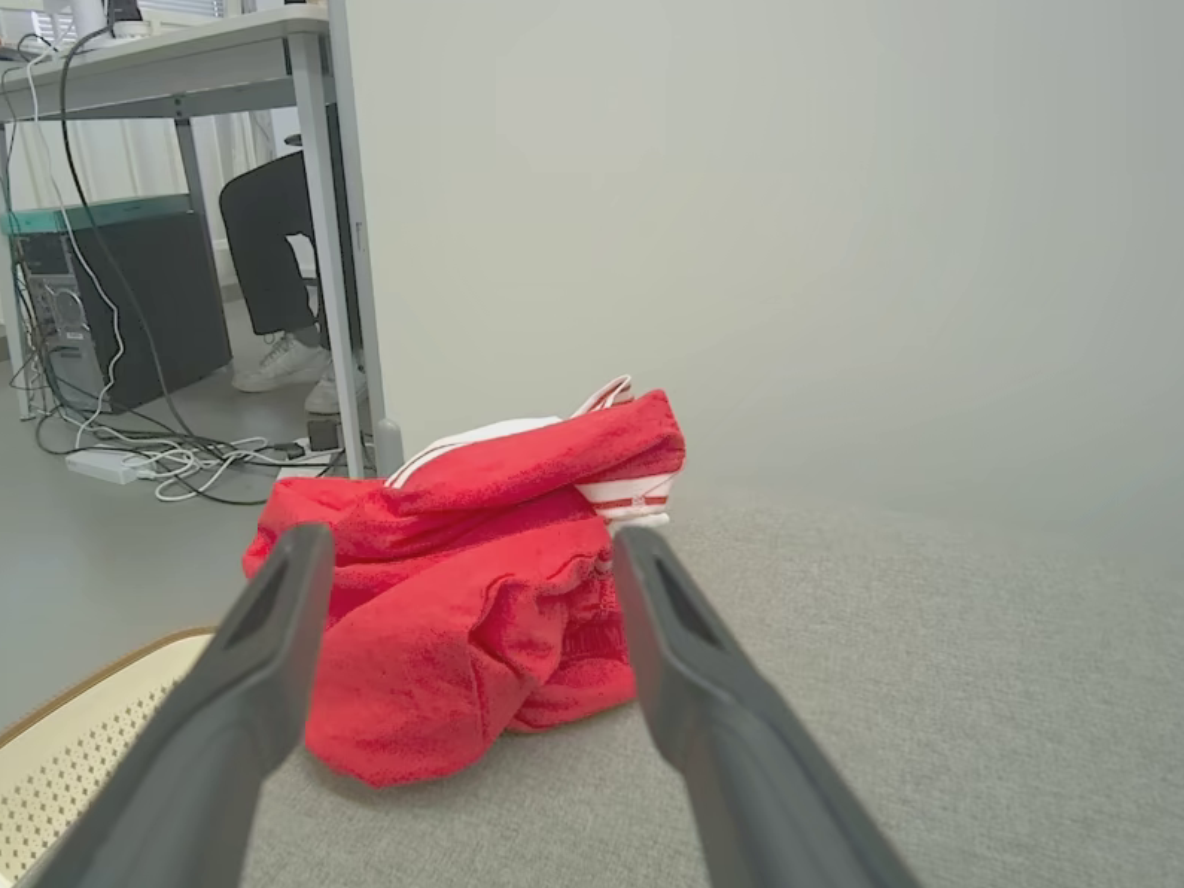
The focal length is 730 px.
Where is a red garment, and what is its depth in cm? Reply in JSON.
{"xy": [472, 632], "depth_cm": 24.9}
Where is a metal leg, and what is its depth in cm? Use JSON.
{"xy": [307, 54], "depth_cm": 91.2}
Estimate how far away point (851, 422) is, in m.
0.720
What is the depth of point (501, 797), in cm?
26.7
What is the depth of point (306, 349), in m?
1.965
